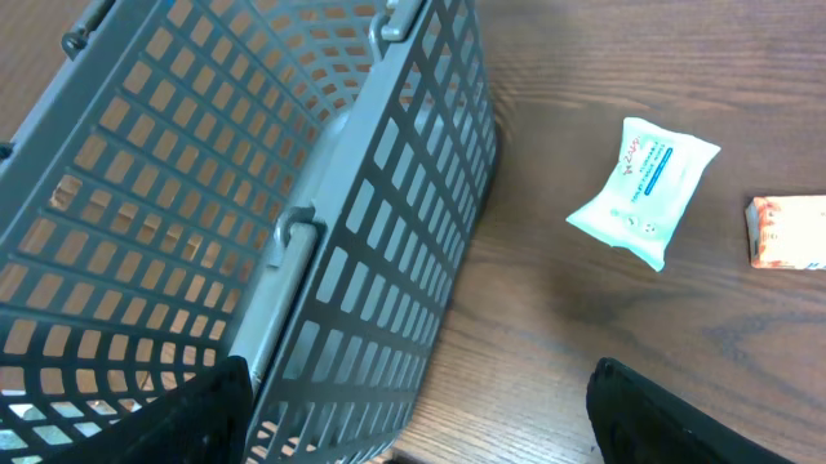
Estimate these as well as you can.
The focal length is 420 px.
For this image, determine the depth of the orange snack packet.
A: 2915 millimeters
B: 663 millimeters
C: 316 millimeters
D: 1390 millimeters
C
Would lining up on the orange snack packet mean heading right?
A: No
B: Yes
B
